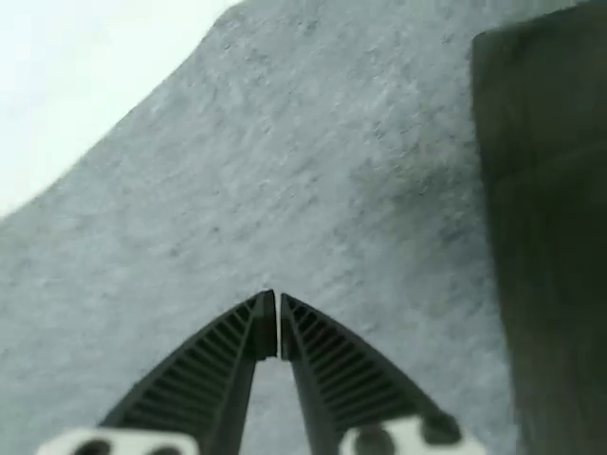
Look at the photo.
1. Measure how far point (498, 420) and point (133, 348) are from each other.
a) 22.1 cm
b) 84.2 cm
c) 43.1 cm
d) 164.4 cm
a)
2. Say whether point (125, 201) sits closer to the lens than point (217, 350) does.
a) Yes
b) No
b)
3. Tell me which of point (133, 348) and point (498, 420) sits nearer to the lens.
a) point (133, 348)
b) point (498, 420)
b)
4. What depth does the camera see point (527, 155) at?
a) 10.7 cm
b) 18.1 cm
b)
